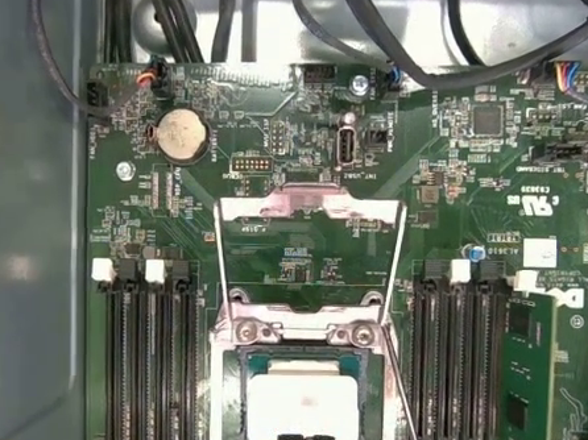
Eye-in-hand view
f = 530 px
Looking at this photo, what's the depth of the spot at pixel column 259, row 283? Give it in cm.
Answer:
21.2 cm.
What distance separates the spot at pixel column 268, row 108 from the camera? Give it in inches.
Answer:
8.5 in.
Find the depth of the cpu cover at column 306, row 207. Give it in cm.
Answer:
21.3 cm.
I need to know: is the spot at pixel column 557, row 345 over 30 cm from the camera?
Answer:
No.
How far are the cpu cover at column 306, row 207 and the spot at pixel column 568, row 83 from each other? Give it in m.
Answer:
0.107 m.
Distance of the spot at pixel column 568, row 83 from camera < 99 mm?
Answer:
No.
